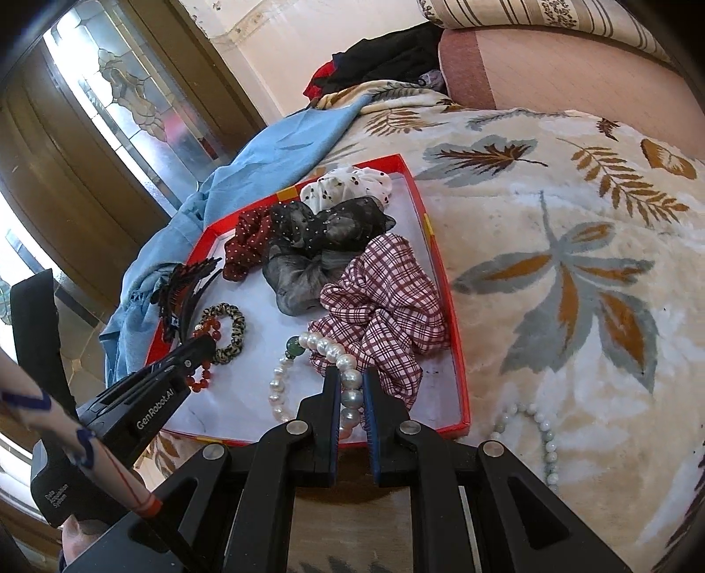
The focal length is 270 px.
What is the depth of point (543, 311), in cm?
13.2
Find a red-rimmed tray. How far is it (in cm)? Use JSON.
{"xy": [458, 375], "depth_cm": 11.2}
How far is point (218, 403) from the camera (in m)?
0.180
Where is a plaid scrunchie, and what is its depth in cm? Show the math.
Location: (384, 300)
Endpoints: (343, 273), (437, 348)
Size in the image = √((437 − 343)² + (348 − 273)²) = 120 px
Actual size ≈ 6.5 cm
Depth = focal length × actual size / size in the image = 270 × 6.5 / 120 = 14.6 cm
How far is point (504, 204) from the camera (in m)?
0.189
